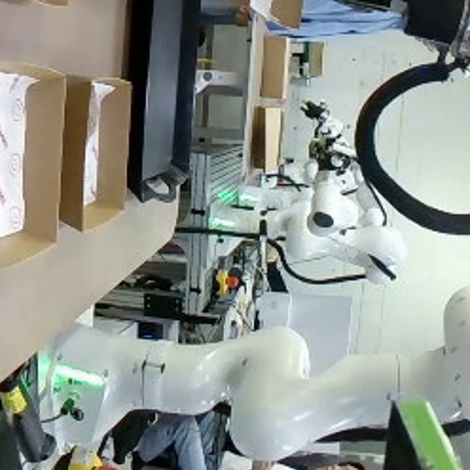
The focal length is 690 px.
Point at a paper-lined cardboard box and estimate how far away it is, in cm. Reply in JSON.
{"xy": [97, 103], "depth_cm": 66.0}
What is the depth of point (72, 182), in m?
0.619
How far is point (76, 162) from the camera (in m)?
0.613
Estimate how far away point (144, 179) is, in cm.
91.1
